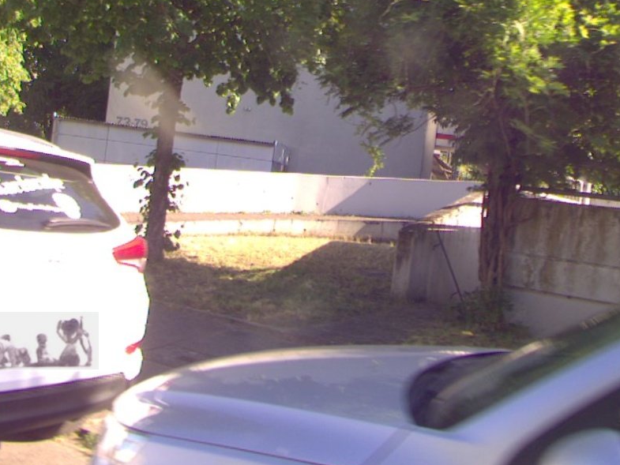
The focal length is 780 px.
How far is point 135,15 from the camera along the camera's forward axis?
9.11 m

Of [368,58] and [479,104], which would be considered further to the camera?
[368,58]

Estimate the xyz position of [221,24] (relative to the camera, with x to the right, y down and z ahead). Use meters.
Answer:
(-1.16, -2.62, 10.18)

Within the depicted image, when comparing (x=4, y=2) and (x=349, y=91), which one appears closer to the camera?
(x=4, y=2)

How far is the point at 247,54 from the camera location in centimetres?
1107

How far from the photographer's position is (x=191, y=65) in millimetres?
9534

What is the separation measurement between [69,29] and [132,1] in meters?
1.47

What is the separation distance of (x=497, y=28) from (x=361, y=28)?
1.90 metres

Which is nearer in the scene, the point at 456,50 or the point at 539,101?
the point at 539,101

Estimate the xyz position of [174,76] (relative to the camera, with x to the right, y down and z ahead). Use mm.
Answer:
(-1725, -1921, 9948)

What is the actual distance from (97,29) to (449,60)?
4.67 m

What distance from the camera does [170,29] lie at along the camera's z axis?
362 inches

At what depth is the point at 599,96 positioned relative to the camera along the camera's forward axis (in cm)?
874

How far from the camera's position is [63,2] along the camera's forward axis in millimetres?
10185

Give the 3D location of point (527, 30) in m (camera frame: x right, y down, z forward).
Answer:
(1.88, -1.67, 6.59)

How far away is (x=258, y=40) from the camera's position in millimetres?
10044

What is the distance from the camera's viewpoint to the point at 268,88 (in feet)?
33.7

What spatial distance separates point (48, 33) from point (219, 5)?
3009 mm

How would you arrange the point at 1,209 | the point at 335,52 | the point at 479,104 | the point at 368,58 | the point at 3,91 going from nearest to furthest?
1. the point at 1,209
2. the point at 479,104
3. the point at 335,52
4. the point at 368,58
5. the point at 3,91

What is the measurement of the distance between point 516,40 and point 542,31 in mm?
283

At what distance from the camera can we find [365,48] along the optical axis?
353 inches

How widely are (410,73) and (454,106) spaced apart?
1.99ft

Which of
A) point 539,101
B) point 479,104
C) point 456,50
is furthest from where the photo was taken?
point 479,104
